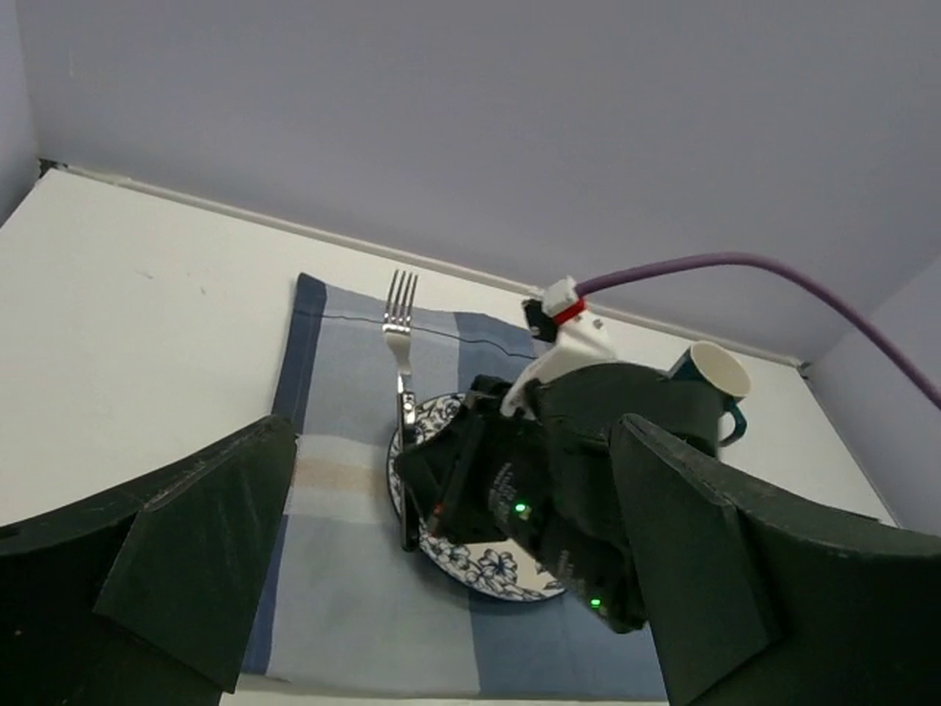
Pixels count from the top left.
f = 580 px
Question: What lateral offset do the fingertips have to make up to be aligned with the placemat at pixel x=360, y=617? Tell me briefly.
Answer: Best guess: 0.077 m left.

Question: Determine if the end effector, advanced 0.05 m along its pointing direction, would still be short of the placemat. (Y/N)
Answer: N

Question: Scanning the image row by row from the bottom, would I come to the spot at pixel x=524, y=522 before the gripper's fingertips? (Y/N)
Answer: Y.

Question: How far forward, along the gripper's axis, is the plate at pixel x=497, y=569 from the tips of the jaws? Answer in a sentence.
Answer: The plate is 0.087 m ahead.

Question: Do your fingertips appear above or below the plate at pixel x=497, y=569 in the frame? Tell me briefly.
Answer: The fingertips appear above the plate at pixel x=497, y=569 in the frame.

